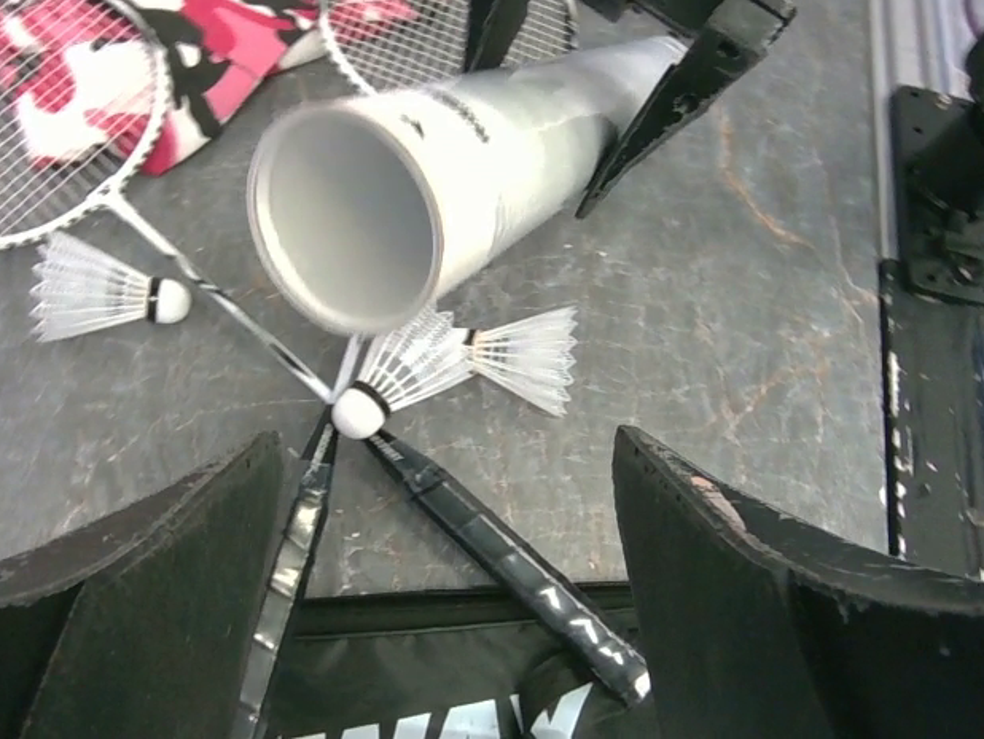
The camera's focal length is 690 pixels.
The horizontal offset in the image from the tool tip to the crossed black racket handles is 1.1 inches right.
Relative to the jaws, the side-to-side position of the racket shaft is 7.1 inches left.
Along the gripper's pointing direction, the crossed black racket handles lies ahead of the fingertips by 2.8 inches.
